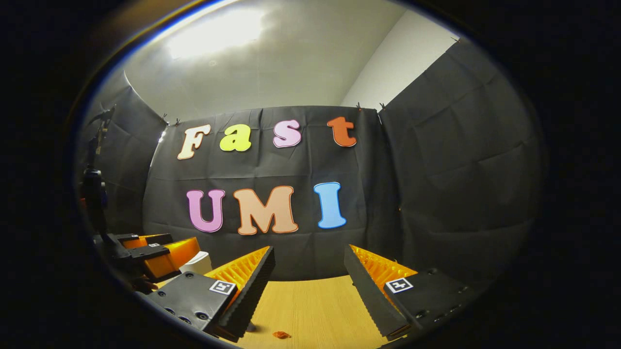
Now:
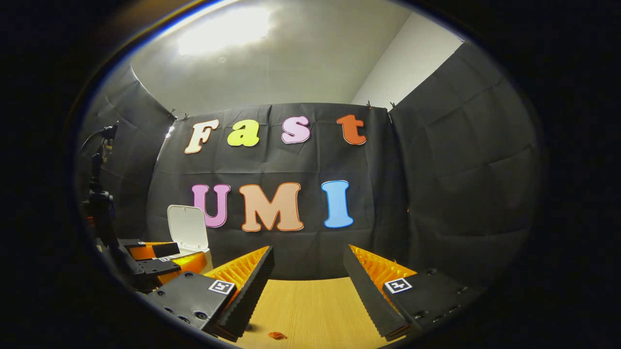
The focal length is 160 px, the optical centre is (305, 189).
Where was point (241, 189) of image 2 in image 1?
[236, 193]
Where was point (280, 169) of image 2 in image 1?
[273, 173]
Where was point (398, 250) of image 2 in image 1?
[392, 248]
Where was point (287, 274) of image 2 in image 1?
[285, 275]
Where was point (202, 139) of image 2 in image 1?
[194, 145]
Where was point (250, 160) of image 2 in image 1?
[243, 165]
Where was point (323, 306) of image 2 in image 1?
[322, 304]
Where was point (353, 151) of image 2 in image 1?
[344, 153]
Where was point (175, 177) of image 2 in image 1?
[169, 183]
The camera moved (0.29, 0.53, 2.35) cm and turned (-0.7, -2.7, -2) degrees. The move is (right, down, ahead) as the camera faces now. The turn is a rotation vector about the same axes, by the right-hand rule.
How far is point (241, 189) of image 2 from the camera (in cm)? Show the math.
Match in image 1: (236, 193)
Lens distortion: small
With the camera's turn undone = (236, 193) rotated by (0.7, 2.7, 2) degrees = (245, 189)
Parallax in x = 245 − 241 = 4 px, too small to triangulate
Estimated depth ≈ 96.3 cm
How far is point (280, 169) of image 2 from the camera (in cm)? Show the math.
Match in image 1: (273, 173)
Lens distortion: small
With the camera's turn undone = (273, 173) rotated by (0.7, 2.7, 2) degrees = (281, 170)
Parallax in x = 281 − 280 = 1 px, too small to triangulate
Estimated depth ≈ 100.7 cm
